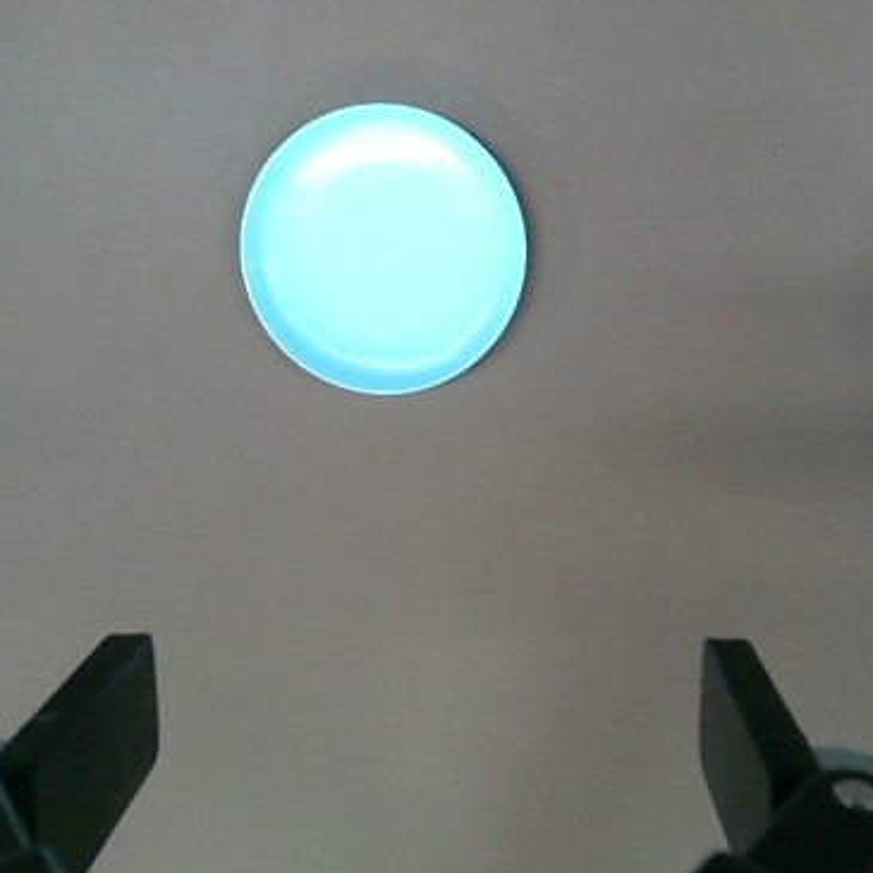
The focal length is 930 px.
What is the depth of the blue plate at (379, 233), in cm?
59.9
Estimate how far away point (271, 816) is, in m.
0.689
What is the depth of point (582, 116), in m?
0.587
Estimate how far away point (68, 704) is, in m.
0.126
